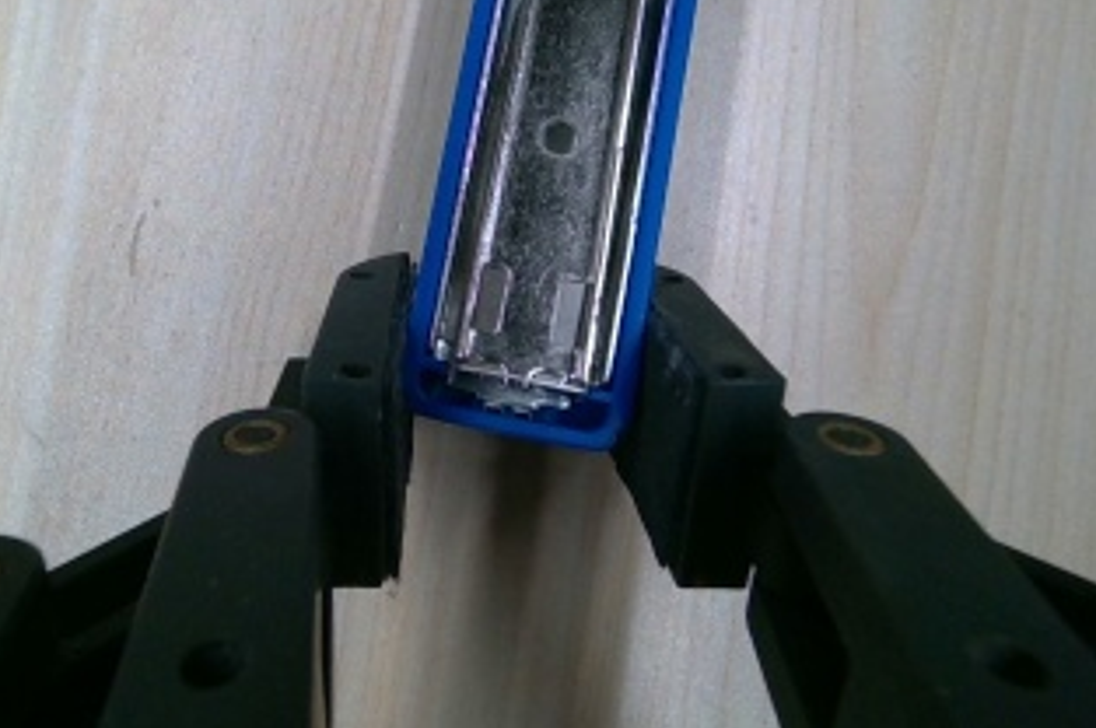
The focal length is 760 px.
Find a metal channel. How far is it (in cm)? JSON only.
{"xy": [558, 127], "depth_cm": 9.3}
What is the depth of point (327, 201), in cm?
11.7
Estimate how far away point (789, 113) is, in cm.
11.9
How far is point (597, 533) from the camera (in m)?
0.111
